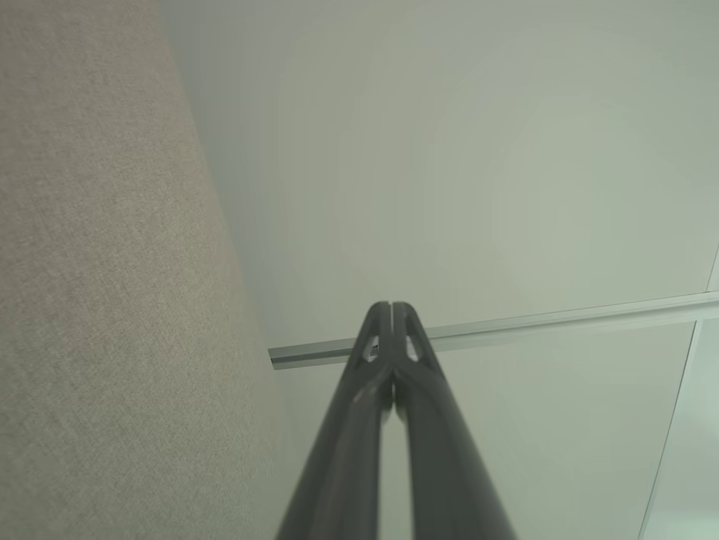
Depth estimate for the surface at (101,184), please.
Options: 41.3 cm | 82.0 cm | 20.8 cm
20.8 cm
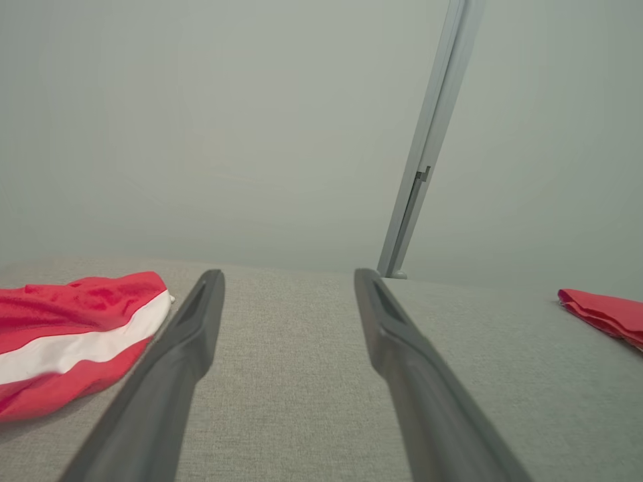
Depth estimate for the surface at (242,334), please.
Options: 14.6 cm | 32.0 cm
32.0 cm
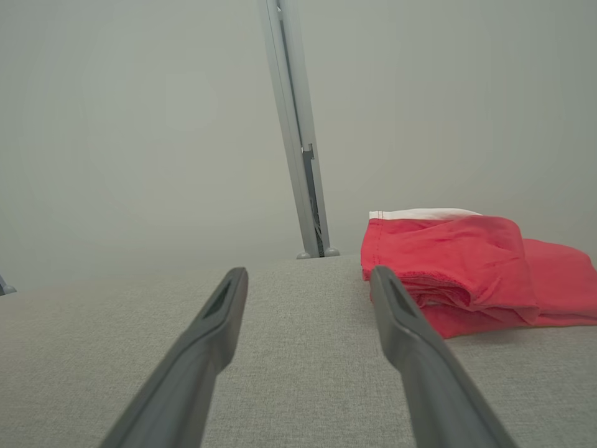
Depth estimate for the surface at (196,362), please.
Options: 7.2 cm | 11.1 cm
7.2 cm
